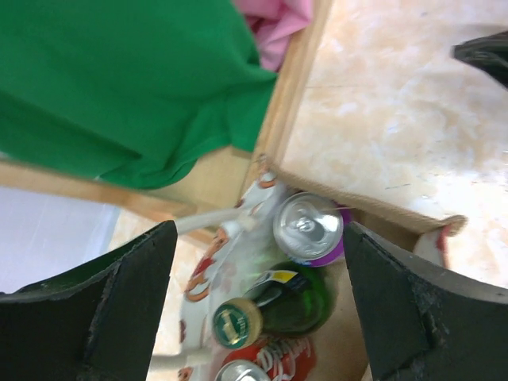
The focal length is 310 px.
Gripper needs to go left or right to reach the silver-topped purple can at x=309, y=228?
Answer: Right
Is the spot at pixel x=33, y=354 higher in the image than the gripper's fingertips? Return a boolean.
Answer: False
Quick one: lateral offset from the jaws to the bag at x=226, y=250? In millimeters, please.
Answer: Left by 26 mm
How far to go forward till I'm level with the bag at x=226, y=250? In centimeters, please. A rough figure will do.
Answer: 4 cm
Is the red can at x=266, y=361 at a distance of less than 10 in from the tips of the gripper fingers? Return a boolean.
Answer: True
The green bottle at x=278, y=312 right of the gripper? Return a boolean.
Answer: True
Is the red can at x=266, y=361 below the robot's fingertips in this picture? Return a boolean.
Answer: True
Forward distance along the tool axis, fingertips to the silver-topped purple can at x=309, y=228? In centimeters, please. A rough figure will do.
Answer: 5 cm
